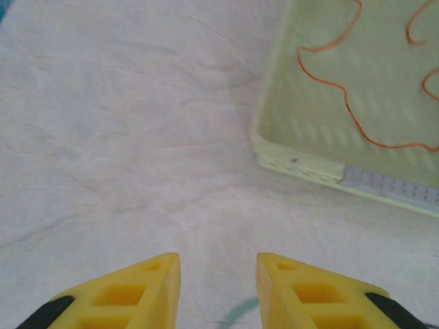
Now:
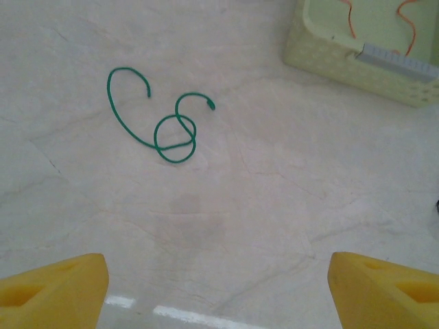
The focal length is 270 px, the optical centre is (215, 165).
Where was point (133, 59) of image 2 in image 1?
[76, 167]
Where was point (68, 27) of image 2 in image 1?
[16, 134]
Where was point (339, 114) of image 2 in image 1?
[337, 236]
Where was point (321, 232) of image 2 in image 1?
out of view
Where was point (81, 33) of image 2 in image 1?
[28, 140]
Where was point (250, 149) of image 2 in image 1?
[207, 286]
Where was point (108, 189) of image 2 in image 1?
out of view
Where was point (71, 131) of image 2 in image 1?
out of view
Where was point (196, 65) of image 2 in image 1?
[147, 172]
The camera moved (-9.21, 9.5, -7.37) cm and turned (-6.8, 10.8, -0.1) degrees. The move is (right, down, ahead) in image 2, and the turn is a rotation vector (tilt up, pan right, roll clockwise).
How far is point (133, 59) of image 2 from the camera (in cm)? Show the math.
Match in image 1: (76, 167)
Lens distortion: small
With the camera's turn undone = (76, 167) rotated by (6.8, -10.8, 0.1) degrees = (2, 133)
Shift in x = 2 - 133 = -131 px
Pixels from centre = 2 - 215 = -213 px
Depth = (focal length * move right - pixels from centre * move ahead) / shift = (270 * (-9.21) - (-213) * (-7.37)) / (-131) = (-2486.7 - 1569.81) / (-131) = -4056.51 / (-131) = 31.0 cm
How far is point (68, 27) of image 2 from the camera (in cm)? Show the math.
Match in image 1: (16, 134)
Lens distortion: small
With the camera's turn undone = (16, 134) rotated by (6.8, -10.8, 0.1) degrees = (-83, 91)
Shift in x = -83 - 68 = -151 px
Pixels from centre = -83 - 215 = -298 px
Depth = (focal length * move right - pixels from centre * move ahead) / shift = (270 * (-9.21) - (-298) * (-7.37)) / (-151) = (-2486.7 - 2196.26) / (-151) = -4682.96 / (-151) = 31.0 cm
